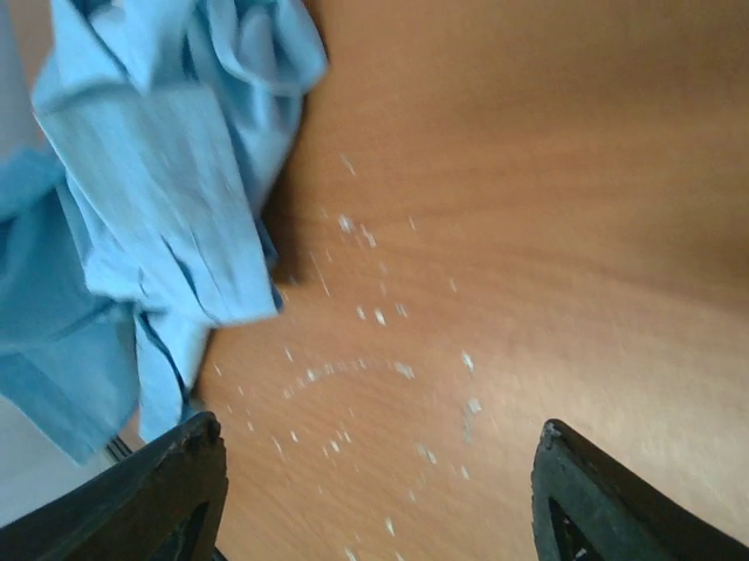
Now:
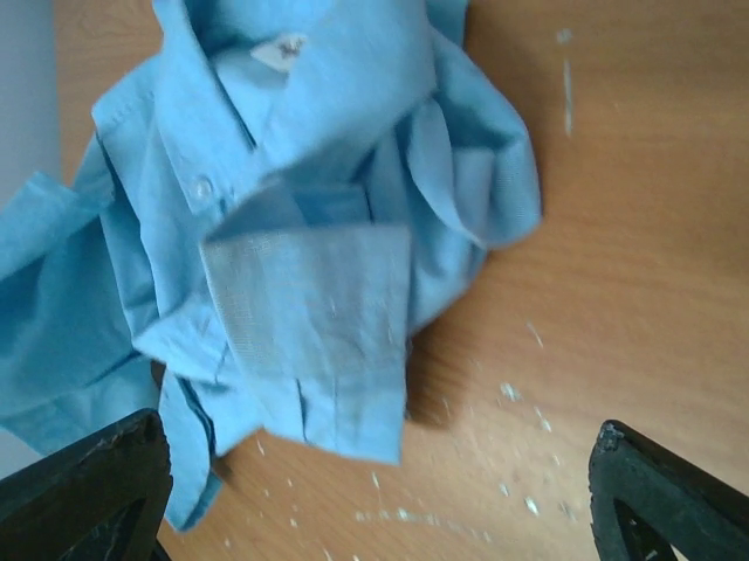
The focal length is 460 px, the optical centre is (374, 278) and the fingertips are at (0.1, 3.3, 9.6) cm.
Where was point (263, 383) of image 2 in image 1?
[139, 249]
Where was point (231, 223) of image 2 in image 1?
[67, 104]
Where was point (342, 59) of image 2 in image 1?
out of view
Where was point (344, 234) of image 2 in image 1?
[157, 98]
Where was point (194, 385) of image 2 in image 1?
[150, 321]
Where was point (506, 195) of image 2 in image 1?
[289, 47]
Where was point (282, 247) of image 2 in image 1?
[107, 113]
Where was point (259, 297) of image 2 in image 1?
[105, 163]
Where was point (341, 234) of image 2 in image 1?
[155, 98]
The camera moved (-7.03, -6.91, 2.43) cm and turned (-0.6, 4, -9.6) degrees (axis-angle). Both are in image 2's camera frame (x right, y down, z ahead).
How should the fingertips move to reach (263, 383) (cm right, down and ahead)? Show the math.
Match in image 1: (139, 249)
Lens distortion: small
Corrected for the turn = (139, 249) rotated by (0.6, -4, 9.6) degrees = (106, 200)
Shift in y = 200 − 383 = -183 px
Pixels from centre = 200 − 278 = -78 px
Depth = (focal length × move down − pixels from centre × move ahead) ÷ shift = (460 × (-6.91) − (-78) × 2.43) ÷ (-183) = (-3178.6 − (-189.54)) ÷ (-183) = -2989.06 ÷ (-183) = 16.3 cm
Right of the camera = (x − centre x) × depth ÷ focal length = (263 − 374) × 16.3 ÷ 460 = -3.9 cm
Down from the camera = (y − centre y) × depth ÷ focal length = (383 − 278) × 16.3 ÷ 460 = 3.7 cm
From the fingertips = (right, down, depth) − fingertips = (-3.9, 3.7, 16.3) − (0.1, 3.3, 9.6) = (-4.0, 0.4, 6.7) cm
Would closing now pinch that exact spot? no
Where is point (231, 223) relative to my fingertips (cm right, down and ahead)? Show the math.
Match in image 1: (67, 104)
Lens distortion: small
Corrected for the turn = (67, 104) rotated by (0.6, -4, 9.6) degrees = (53, 36)
Shift in y = 36 − 223 = -187 px
Pixels from centre = 36 − 278 = -242 px
Depth = (focal length × move down − pixels from centre × move ahead) ÷ shift = (460 × (-6.91) − (-242) × 2.43) ÷ (-187) = (-3178.6 − (-588.06)) ÷ (-187) = -2590.54 ÷ (-187) = 13.9 cm
Right of the camera = (x − centre x) × depth ÷ focal length = (231 − 374) × 13.9 ÷ 460 = -4.3 cm
Down from the camera = (y − centre y) × depth ÷ focal length = (223 − 278) × 13.9 ÷ 460 = -1.7 cm
From the fingertips = (right, down, depth) − fingertips = (-4.3, -1.7, 13.9) − (0.1, 3.3, 9.6) = (-4.4, -5.0, 4.3) cm
Would closing now pinch that exact spot? no
